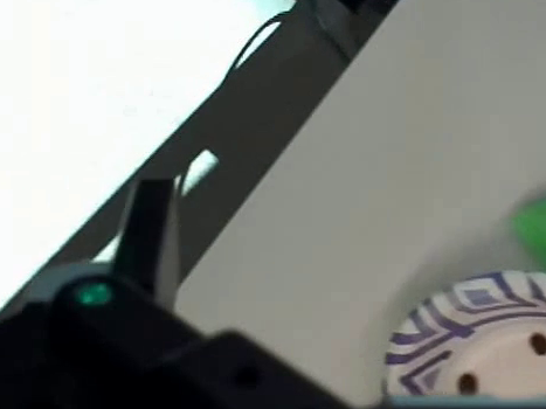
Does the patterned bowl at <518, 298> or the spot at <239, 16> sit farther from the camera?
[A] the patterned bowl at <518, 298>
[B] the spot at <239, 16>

B

